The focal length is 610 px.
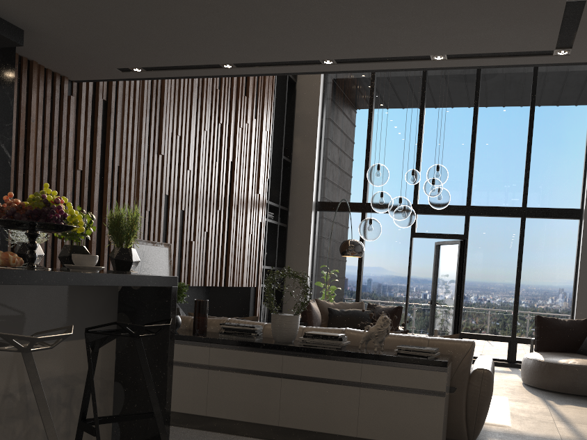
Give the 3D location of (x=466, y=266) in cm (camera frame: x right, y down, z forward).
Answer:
(282, 75, 983)

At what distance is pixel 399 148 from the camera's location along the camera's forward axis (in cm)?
1042

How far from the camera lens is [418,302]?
2722 cm

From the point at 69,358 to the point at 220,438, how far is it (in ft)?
3.56

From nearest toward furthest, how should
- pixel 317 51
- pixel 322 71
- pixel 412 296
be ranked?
pixel 317 51, pixel 322 71, pixel 412 296

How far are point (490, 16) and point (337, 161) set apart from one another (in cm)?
733

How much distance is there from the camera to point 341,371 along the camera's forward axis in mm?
4099

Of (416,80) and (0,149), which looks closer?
(0,149)

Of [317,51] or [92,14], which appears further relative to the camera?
[317,51]

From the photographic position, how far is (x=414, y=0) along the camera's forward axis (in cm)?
331

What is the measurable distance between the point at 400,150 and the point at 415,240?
17712mm

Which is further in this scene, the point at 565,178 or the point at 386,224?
the point at 386,224

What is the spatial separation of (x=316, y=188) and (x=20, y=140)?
6.49 metres

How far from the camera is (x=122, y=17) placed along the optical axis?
12.6 ft

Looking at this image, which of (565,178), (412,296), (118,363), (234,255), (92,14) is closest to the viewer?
(118,363)

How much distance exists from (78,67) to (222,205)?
125 inches

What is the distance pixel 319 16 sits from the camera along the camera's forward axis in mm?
3597

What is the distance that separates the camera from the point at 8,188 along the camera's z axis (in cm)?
434

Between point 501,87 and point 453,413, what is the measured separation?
7.06m

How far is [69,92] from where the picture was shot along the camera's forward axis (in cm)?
516

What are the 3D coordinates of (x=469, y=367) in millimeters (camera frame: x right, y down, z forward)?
(1264, 1048, 4219)

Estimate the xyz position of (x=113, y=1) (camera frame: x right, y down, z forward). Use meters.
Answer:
(-0.99, -1.19, 3.63)

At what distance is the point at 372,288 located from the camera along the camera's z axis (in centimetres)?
1029
